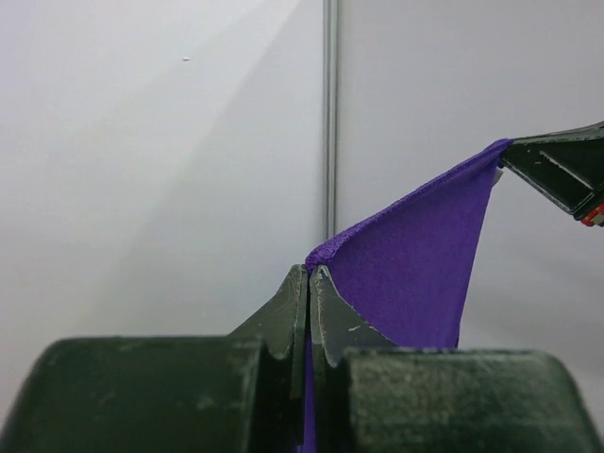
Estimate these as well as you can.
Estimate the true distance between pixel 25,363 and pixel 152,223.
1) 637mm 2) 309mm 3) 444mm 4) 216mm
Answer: 2) 309mm
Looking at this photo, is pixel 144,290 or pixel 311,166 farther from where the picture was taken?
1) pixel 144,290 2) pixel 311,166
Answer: 2) pixel 311,166
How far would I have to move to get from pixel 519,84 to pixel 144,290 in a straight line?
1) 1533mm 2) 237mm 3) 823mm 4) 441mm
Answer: 3) 823mm
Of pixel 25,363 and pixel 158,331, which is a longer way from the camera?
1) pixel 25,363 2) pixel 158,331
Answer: 2) pixel 158,331
